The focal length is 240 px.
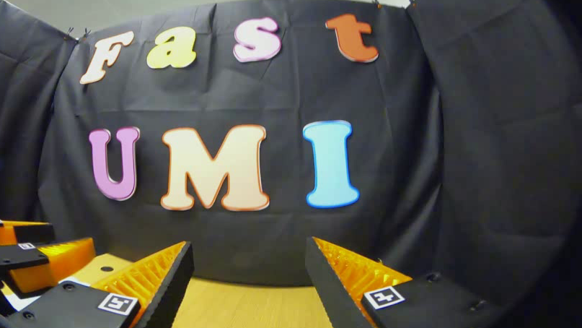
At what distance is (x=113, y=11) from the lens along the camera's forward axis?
1.512 meters

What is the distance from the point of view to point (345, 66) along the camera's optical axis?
79.6 cm

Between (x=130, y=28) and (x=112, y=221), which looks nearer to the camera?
(x=112, y=221)

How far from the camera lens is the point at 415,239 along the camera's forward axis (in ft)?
2.556

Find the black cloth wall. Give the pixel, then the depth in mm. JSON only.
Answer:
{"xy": [434, 165], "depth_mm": 771}

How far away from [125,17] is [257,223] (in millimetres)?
3034

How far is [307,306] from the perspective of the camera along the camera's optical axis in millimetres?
612

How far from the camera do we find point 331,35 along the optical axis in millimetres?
808

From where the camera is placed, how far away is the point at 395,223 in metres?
0.768

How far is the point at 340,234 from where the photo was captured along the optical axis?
2.410 feet

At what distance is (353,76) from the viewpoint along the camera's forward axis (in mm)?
793

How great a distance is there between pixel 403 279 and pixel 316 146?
0.675 meters

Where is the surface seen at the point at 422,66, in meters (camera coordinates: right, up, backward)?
(0.588, 0.435, -0.792)

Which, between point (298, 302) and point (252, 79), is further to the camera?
point (252, 79)

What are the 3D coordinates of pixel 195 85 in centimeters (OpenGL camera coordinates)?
(-34.7, 32.7, -75.3)

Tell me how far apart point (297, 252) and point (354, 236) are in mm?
199

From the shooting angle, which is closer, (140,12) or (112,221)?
(112,221)

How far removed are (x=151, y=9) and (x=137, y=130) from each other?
7.715 feet
